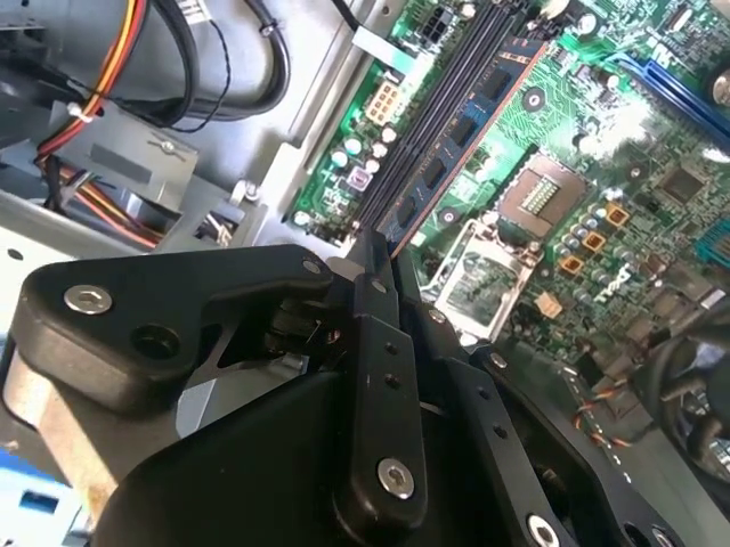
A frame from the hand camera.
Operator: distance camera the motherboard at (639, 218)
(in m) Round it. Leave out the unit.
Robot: 0.27
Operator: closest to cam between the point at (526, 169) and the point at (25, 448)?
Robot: point at (25, 448)
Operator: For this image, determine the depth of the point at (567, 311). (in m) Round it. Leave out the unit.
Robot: 0.30
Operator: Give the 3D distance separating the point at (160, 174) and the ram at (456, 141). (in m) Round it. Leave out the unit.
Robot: 0.14
